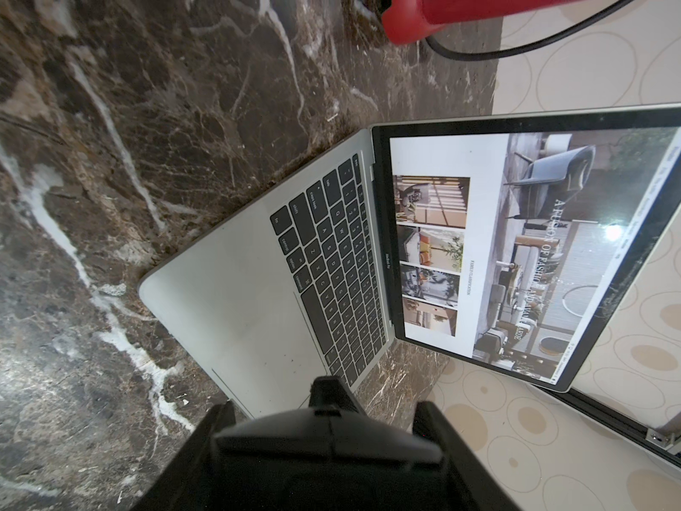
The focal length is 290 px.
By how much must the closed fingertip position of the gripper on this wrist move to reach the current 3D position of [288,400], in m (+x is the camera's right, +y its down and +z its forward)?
(-0.048, 0.091, 0.198)

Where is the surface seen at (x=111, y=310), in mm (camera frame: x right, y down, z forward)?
(-131, 29, 153)

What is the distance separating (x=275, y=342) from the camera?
0.25 m

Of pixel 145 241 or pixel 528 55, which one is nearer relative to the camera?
pixel 145 241

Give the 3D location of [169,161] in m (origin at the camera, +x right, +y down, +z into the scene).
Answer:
(-0.095, -0.049, 0.152)

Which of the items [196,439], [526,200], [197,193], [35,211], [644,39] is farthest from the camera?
[644,39]

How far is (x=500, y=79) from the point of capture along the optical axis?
0.47m

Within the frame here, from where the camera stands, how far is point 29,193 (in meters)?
0.12

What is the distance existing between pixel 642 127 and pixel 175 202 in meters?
0.28

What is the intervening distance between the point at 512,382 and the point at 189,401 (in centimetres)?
86.1

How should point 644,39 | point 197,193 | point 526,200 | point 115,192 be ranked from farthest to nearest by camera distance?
point 644,39 > point 526,200 > point 197,193 > point 115,192

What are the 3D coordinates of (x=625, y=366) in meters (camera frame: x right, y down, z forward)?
(0.577, 0.210, 0.625)

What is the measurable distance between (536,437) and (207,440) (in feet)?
2.93

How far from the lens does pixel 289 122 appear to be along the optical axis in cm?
20.1

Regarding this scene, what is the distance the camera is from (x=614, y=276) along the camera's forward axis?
0.799 ft

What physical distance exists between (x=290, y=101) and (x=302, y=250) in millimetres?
105

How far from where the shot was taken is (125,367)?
168mm

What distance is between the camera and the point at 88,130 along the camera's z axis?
12.3 cm

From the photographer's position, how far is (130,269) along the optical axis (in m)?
0.15

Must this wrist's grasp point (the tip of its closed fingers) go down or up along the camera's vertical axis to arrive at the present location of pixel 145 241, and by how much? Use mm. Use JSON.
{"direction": "up", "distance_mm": 58}

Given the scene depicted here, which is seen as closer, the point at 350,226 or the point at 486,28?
the point at 350,226

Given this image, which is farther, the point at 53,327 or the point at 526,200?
the point at 526,200

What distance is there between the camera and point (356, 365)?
0.38 m

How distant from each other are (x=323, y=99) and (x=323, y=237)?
10.3 cm

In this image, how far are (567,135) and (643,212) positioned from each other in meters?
0.07

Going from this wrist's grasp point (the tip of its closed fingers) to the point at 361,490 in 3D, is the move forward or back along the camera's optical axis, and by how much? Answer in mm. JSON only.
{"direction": "back", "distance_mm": 34}

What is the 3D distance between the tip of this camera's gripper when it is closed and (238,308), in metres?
0.14
